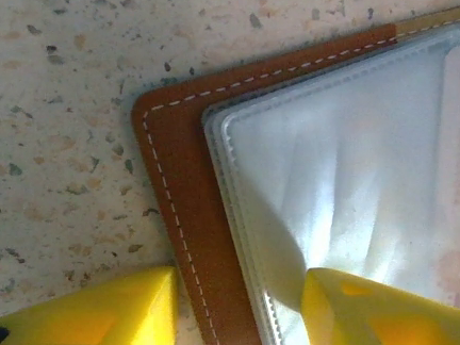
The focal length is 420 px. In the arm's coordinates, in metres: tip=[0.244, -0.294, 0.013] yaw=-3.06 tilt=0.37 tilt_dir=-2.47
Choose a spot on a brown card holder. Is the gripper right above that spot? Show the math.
Brown card holder: pixel (166, 114)
Where the gripper would land: (242, 286)
Error right in the image ≈ -0.015 m
Error up in the image ≈ 0.040 m
Image right, in the arm's axes = (cos(yaw), sin(yaw)) = (cos(-3.06), sin(-3.06)) = (-0.997, -0.082)
Image up, in the arm's axes = (-sin(yaw), cos(yaw)) = (0.082, -0.997)
Move = error right × image right + error up × image up = -0.015 × (-0.997, -0.082) + 0.040 × (0.082, -0.997) = (0.018, -0.039) m
Goal = tip + move = (0.244, -0.294) + (0.018, -0.039) = (0.262, -0.333) m
Distance to move = √(0.018² + (-0.039)²) = 0.043 m
Lined up (within 0.02 m)? 0.043 ≥ 0.02, so no
